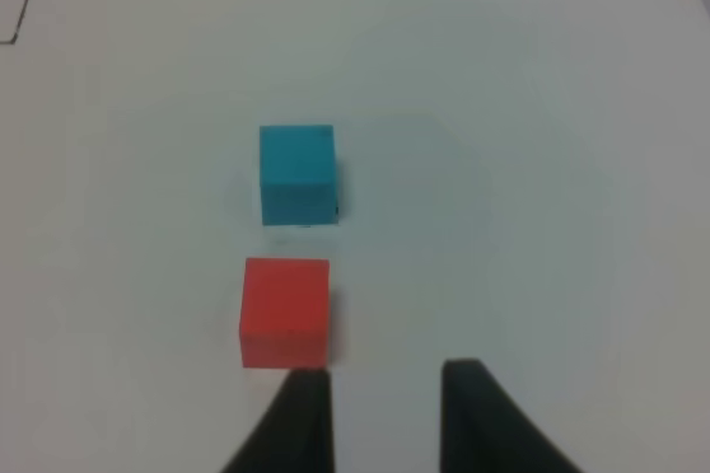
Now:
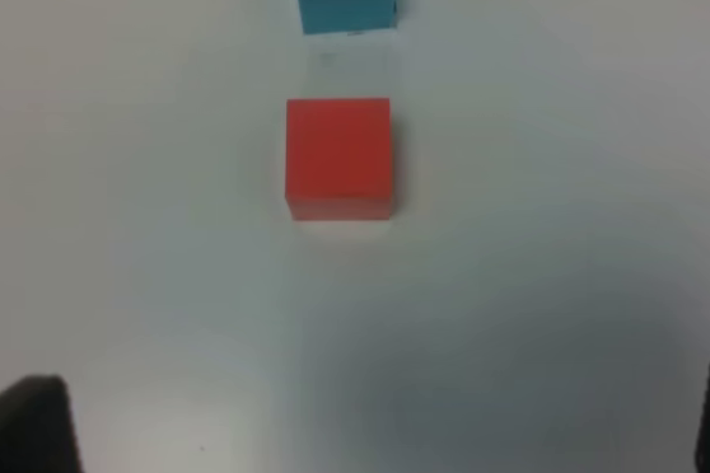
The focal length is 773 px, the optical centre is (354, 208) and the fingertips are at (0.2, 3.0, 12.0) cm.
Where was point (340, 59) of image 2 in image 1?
[291, 243]
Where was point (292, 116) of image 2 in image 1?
[249, 270]
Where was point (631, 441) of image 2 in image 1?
out of view
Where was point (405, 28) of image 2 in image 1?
[344, 224]
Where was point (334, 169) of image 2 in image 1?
[281, 310]
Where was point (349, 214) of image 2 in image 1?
[291, 359]
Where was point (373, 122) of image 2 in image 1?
[314, 276]
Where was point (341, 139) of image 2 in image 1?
[288, 287]
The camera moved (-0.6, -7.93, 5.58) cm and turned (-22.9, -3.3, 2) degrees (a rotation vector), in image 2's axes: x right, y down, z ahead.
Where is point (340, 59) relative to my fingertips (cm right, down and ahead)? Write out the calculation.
In image 1: (291, 243)
Lens distortion: small
Corrected for the turn = (291, 243) rotated by (22.9, 3.3, -2) degrees = (329, -76)
Parallax in y = -76 - 59 = -135 px
Pixels from centre = -76 - 208 = -284 px
Depth = (focal length * move down - pixels from centre * move ahead) / parallax = (773 * (-7.93) - (-284) * 5.58) / (-135) = (-6129.89 - (-1584.72)) / (-135) = -4545.17 / (-135) = 33.7 cm
Right of the camera = (x - centre x) * depth / focal length = (340 - 354) * 33.7 / 773 = -0.6 cm
Down from the camera = (y - centre y) * depth / focal length = (59 - 208) * 33.7 / 773 = -6.5 cm
Offset = (right, down, depth) - fingertips = (-0.6, -6.5, 33.7) - (0.2, 3.0, 12.0) = (-0.8, -9.5, 21.7) cm
If I closed now, would that point be between the fingertips? no
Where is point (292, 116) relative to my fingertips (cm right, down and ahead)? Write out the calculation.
In image 1: (249, 270)
Lens distortion: small
Corrected for the turn = (249, 270) rotated by (22.9, 3.3, -2) degrees = (287, -44)
Parallax in y = -44 - 116 = -160 px
Pixels from centre = -44 - 208 = -252 px
Depth = (focal length * move down - pixels from centre * move ahead) / parallax = (773 * (-7.93) - (-252) * 5.58) / (-160) = (-6129.89 - (-1406.16)) / (-160) = -4723.73 / (-160) = 29.5 cm
Right of the camera = (x - centre x) * depth / focal length = (292 - 354) * 29.5 / 773 = -2.4 cm
Down from the camera = (y - centre y) * depth / focal length = (116 - 208) * 29.5 / 773 = -3.5 cm
Offset = (right, down, depth) - fingertips = (-2.4, -3.5, 29.5) - (0.2, 3.0, 12.0) = (-2.6, -6.5, 17.5) cm
If I closed now, would that point be between the fingertips? no
